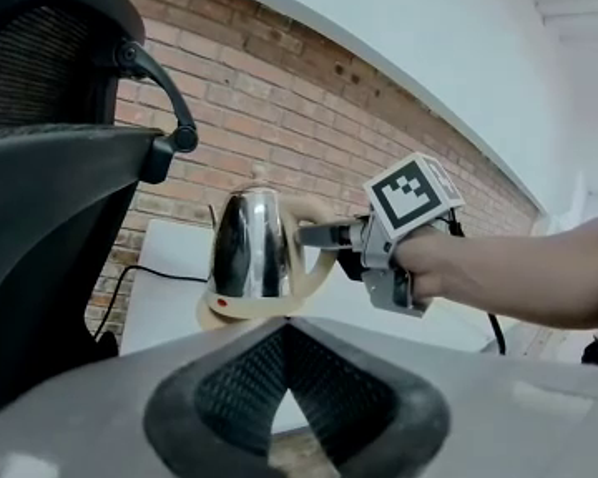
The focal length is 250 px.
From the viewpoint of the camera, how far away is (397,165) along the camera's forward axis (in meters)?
0.233

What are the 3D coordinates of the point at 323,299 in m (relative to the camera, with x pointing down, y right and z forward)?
(0.145, 0.057, 0.598)

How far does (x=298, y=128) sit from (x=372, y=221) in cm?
61.8

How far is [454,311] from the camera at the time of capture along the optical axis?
72.5 cm

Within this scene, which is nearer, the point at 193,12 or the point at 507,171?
the point at 193,12

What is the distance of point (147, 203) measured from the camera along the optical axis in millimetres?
647

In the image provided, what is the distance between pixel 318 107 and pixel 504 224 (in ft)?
7.036

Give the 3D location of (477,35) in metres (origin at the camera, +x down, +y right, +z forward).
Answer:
(-0.923, 0.879, 0.803)

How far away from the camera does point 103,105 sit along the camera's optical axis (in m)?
0.173

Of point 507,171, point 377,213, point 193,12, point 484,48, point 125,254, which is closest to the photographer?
point 377,213

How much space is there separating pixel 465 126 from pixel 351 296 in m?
0.983

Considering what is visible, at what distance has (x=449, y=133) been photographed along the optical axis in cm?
111.6

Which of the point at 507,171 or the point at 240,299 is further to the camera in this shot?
the point at 507,171

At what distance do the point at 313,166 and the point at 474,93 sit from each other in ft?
2.897

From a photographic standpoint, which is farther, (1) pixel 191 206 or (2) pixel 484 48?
(2) pixel 484 48

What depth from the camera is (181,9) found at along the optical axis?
0.462 metres

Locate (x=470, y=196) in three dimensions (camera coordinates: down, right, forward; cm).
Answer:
(-23.7, 111.1, 143.0)

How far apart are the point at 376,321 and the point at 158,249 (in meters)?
0.522

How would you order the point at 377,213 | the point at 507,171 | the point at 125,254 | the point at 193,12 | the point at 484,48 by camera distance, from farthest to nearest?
1. the point at 507,171
2. the point at 484,48
3. the point at 125,254
4. the point at 193,12
5. the point at 377,213

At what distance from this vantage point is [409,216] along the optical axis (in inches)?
8.99

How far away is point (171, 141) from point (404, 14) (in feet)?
3.039

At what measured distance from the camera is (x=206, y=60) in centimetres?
55.6

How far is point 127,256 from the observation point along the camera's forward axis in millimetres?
677
